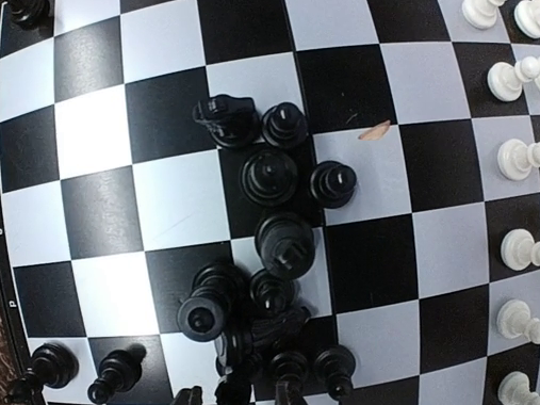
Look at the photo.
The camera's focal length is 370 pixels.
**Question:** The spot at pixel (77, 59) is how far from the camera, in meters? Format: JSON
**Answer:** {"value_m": 0.124}

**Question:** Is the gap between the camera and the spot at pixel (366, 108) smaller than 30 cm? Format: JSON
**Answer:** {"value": true}

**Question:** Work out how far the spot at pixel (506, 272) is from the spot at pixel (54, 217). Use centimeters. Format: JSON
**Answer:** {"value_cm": 17.8}

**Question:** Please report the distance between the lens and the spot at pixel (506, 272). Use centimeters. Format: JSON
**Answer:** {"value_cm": 12.3}

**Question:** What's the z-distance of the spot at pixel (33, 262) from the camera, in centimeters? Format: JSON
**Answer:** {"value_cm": 12.4}

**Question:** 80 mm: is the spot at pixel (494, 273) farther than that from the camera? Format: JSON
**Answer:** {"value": true}

